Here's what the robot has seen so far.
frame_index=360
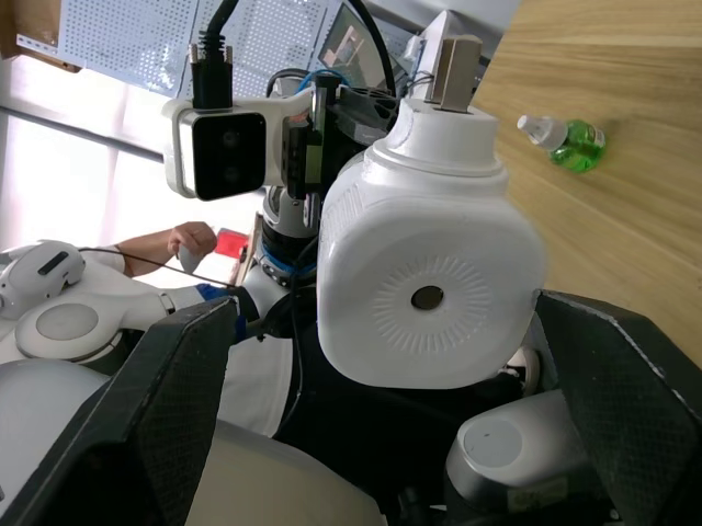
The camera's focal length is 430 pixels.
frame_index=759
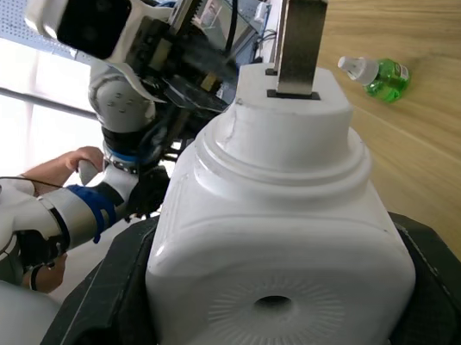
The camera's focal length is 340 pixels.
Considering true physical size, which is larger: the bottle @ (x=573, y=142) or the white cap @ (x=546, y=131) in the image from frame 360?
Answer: The bottle.
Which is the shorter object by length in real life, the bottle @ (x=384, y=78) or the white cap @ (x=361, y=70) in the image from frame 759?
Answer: The white cap.
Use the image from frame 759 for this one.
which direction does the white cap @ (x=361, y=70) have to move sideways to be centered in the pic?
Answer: Left.
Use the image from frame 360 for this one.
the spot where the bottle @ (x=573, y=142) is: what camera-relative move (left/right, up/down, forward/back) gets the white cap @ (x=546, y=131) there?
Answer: Right by 2.9 centimeters, down by 0.7 centimeters and forward by 0.8 centimeters.
